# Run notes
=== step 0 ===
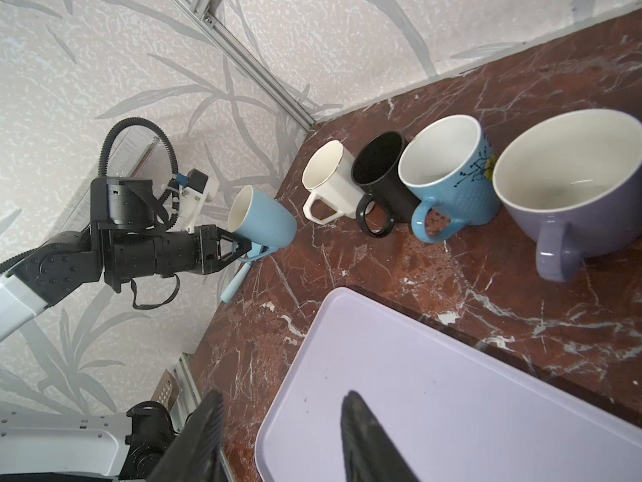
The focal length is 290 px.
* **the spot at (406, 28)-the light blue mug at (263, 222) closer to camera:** The light blue mug at (263, 222).
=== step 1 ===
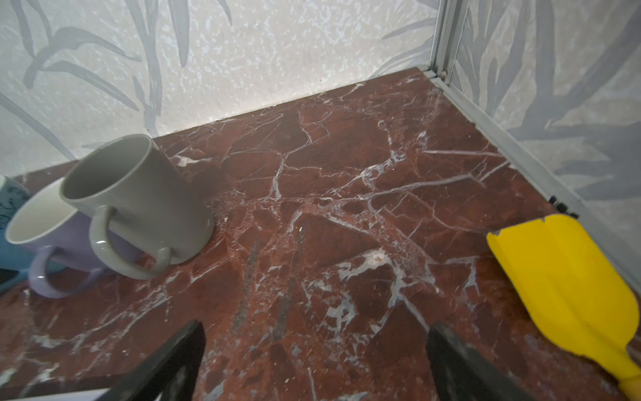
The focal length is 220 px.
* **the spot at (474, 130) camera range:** 29 cm.
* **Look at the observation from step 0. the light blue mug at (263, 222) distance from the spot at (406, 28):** 40 cm.
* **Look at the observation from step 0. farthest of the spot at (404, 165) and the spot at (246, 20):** The spot at (246, 20).
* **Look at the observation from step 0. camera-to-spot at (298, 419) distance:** 40 cm.
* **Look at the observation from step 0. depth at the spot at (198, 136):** 71 cm.
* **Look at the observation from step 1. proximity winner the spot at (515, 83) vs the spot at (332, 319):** The spot at (332, 319).
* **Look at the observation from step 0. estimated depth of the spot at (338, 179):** 43 cm.
